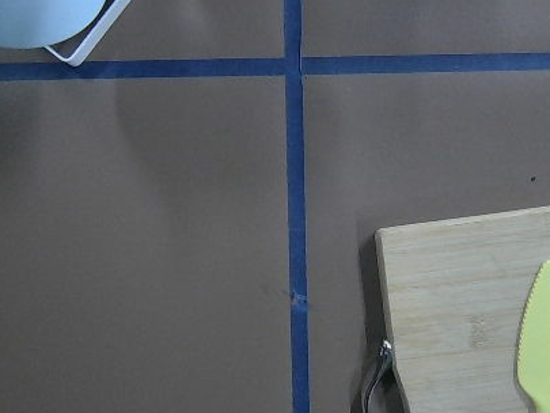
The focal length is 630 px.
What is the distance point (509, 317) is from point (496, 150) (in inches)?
3.72

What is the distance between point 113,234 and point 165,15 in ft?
0.415

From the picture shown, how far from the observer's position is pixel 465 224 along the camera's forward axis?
345mm

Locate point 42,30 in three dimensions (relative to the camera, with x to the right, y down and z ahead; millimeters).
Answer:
(-94, -71, 264)

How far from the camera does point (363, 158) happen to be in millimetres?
359

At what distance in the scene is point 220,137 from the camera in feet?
1.183

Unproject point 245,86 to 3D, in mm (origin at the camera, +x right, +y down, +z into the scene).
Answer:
(-17, -68, 360)

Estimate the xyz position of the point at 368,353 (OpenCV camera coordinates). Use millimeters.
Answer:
(54, 85, 359)

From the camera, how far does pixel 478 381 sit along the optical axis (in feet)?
1.131

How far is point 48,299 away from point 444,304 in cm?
22.3

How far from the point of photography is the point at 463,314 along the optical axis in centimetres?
34.5

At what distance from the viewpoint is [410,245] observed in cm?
34.6

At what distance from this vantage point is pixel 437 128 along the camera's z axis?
1.174 ft

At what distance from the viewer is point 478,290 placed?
1.131 feet

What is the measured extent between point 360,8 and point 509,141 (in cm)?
11.3

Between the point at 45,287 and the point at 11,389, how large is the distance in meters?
0.062

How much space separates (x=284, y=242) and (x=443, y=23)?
0.502ft

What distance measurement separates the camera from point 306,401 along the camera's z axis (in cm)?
36.0
